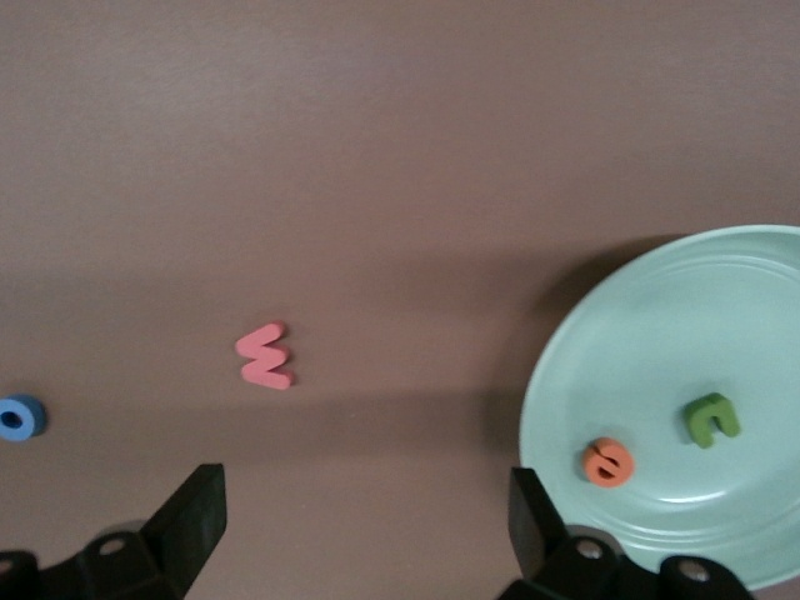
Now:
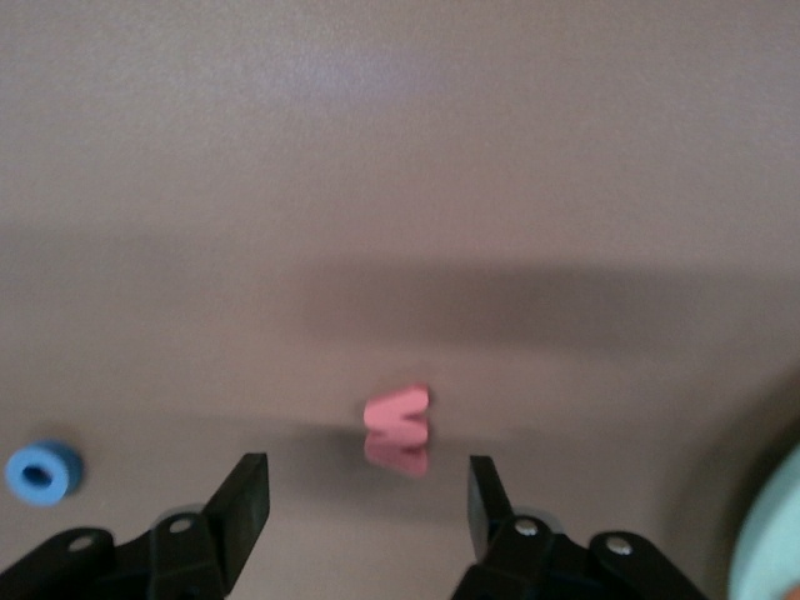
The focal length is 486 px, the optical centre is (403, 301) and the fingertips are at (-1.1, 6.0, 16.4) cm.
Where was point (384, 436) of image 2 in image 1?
[253, 360]
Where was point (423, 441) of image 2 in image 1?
[283, 363]
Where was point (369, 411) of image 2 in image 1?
[239, 342]
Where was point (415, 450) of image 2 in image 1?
[278, 370]
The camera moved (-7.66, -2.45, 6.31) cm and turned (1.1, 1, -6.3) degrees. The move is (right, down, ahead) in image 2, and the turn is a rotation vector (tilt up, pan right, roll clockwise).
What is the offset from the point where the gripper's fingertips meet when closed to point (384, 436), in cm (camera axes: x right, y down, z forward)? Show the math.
Match in image 1: (253, 360)
Lens distortion: small
Without the rotation = (253, 360) rotated by (-1.1, -1, 6.3) degrees = (237, 352)
Parallax in x = 237 - 384 = -147 px
Pixels from centre = 237 - 403 = -166 px
Depth = (focal length * move right - pixels from centre * move ahead) / parallax = (486 * (-7.66) - (-166) * 6.31) / (-147) = (-3722.76 - (-1047.46)) / (-147) = -2675.3 / (-147) = 18.2 cm
Right of the camera = (x - centre x) * depth / focal length = (384 - 403) * 18.2 / 486 = -0.7 cm
Down from the camera = (y - centre y) * depth / focal length = (436 - 301) * 18.2 / 486 = 5.1 cm
Offset = (right, down, depth) - fingertips = (-0.7, 5.1, 18.2) - (-1.1, 6.0, 16.4) = (0.4, -0.9, 1.8) cm
Is that point where the fingertips would close? no
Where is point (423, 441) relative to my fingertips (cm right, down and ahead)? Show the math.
Match in image 1: (283, 363)
Lens distortion: small
Without the rotation = (283, 363) rotated by (-1.1, -1, 6.3) degrees = (267, 359)
Parallax in x = 267 - 423 = -156 px
Pixels from centre = 267 - 403 = -136 px
Depth = (focal length * move right - pixels from centre * move ahead) / parallax = (486 * (-7.66) - (-136) * 6.31) / (-156) = (-3722.76 - (-858.16)) / (-156) = -2864.6 / (-156) = 18.4 cm
Right of the camera = (x - centre x) * depth / focal length = (423 - 403) * 18.4 / 486 = 0.8 cm
Down from the camera = (y - centre y) * depth / focal length = (441 - 301) * 18.4 / 486 = 5.3 cm
Offset = (right, down, depth) - fingertips = (0.8, 5.3, 18.4) - (-1.1, 6.0, 16.4) = (1.9, -0.7, 2.0) cm
Is that point where the fingertips would close? no
